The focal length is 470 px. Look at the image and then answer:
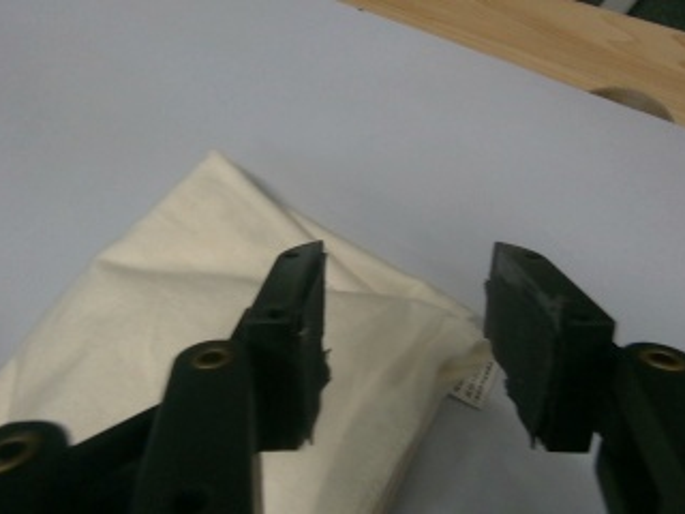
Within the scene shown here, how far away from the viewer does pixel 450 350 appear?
15.7cm

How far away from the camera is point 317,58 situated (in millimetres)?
245

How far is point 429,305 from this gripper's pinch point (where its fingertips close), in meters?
0.059

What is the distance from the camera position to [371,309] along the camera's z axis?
16.8 centimetres

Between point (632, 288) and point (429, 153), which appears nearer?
point (632, 288)

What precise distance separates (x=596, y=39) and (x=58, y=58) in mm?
311

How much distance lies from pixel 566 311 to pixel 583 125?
0.548ft

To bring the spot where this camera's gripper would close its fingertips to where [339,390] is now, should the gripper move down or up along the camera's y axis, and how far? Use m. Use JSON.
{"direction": "down", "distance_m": 0.038}

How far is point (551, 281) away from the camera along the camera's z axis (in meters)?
0.080

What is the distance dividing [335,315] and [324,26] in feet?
0.576

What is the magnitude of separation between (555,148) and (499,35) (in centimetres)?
11.5

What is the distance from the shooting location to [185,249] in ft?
0.629

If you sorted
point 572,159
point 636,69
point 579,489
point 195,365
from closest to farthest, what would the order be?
point 195,365 < point 579,489 < point 572,159 < point 636,69

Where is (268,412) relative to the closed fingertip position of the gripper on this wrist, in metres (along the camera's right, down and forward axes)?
(-0.025, 0.019, -0.036)

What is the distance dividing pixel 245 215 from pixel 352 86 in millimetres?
88

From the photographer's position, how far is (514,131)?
206 mm

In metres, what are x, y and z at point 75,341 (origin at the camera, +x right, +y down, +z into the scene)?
(-0.099, 0.031, 0.176)

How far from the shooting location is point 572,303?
0.073 metres

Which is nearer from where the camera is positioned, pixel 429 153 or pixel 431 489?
pixel 431 489

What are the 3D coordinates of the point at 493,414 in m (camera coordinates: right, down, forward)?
(0.048, 0.050, 0.146)

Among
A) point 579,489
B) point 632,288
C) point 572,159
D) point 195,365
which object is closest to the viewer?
point 195,365

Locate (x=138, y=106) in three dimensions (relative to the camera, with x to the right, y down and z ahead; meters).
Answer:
(-0.104, -0.077, 0.241)

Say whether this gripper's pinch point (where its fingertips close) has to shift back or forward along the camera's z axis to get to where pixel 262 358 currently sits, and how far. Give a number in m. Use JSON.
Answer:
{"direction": "back", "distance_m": 0.038}

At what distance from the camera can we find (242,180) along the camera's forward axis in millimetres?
207

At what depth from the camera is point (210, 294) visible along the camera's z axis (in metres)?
0.179

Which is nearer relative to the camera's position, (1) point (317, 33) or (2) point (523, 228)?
(2) point (523, 228)

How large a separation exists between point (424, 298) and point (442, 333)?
1.4 centimetres
